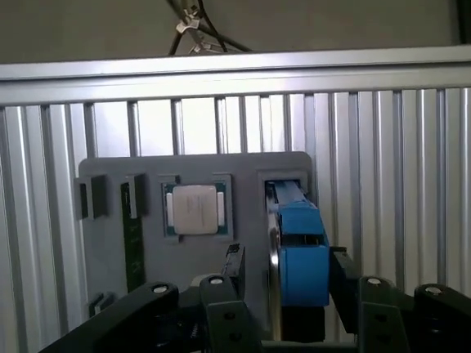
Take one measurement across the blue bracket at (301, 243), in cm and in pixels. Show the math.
Real size ≈ 2.1 cm
Endpoints: (280, 245), (327, 241)
Size in the image = √((327 - 280)² + (245 - 241)²) = 47 px
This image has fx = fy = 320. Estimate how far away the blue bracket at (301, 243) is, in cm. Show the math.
Depth = focal length · real size / size in the image = 320 · 2.1 / 47 = 14.3 cm
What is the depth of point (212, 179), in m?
0.278
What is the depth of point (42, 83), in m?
0.287
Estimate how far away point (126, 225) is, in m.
0.262
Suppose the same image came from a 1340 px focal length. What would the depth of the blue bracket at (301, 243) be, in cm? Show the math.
Depth = focal length · real size / size in the image = 1340 · 2.1 / 47 = 59.9 cm
